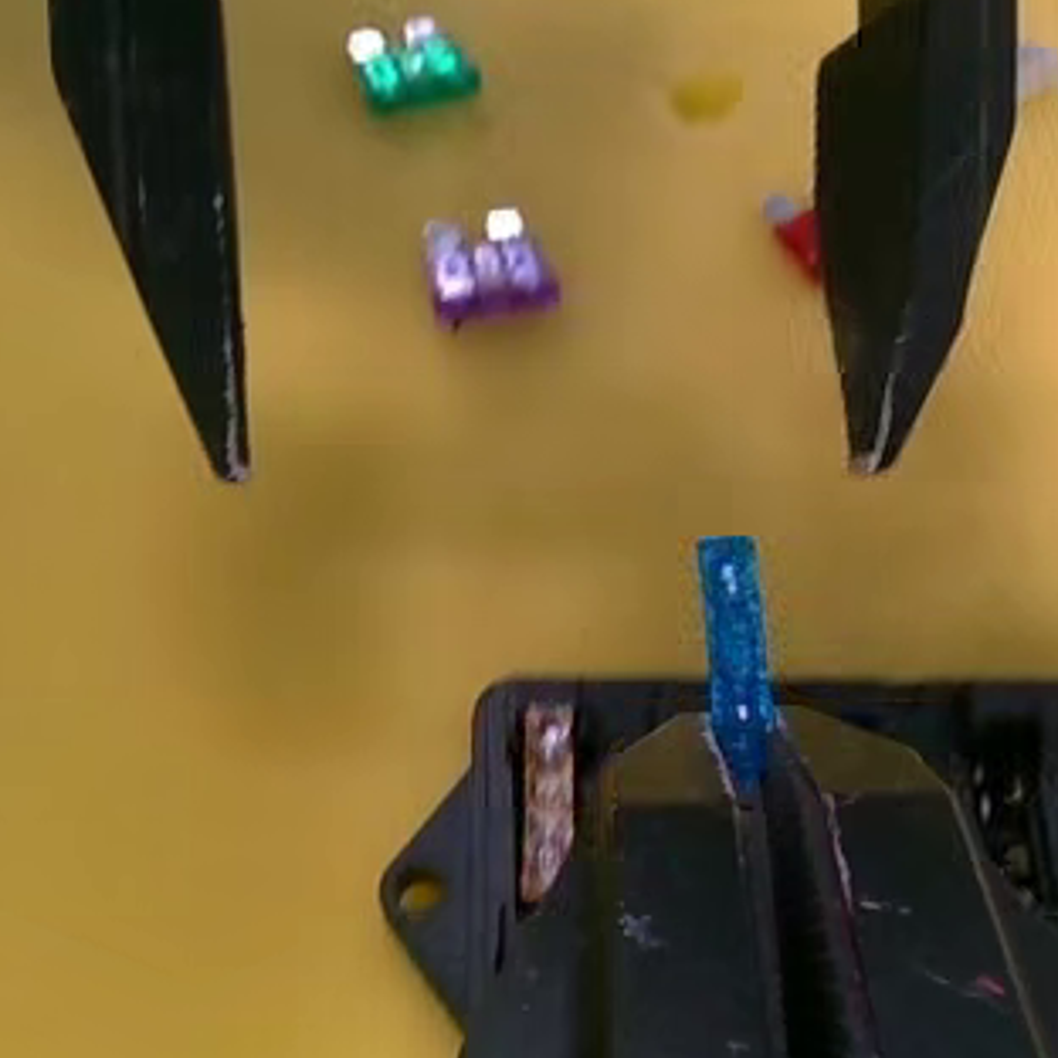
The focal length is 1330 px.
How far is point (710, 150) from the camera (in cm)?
21.7
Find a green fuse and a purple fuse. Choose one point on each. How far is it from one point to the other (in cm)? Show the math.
Green fuse: at (425, 69), depth ≈ 21.5 cm
Purple fuse: at (500, 272), depth ≈ 19.3 cm
Offset across the image ≈ 4.2 cm
Depth offset = 21.5 - 19.3 = 2.2 cm
Distance = sqrt(offset across the image^2 + depth offset^2) = sqrt(4.2^2 + 2.2^2) = 4.7 cm
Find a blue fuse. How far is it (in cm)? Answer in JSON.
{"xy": [740, 693], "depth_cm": 9.8}
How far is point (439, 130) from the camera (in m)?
0.21
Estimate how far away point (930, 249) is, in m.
0.15
